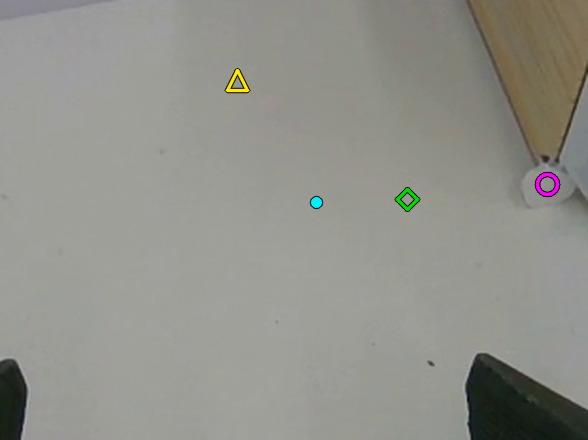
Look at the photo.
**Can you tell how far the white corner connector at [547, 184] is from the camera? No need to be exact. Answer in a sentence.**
The camera is 52 centimetres from the white corner connector at [547, 184].

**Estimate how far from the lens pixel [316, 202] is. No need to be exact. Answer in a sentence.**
It's roughly 55 centimetres from the lens.

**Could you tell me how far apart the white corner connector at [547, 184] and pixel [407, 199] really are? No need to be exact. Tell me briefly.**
10 centimetres

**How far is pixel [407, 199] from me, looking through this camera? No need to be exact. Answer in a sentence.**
The camera is 55 centimetres from pixel [407, 199].

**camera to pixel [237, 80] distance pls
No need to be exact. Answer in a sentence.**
I'd say 64 centimetres.

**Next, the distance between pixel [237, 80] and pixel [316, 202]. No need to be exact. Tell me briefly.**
Best guess: 15 centimetres.

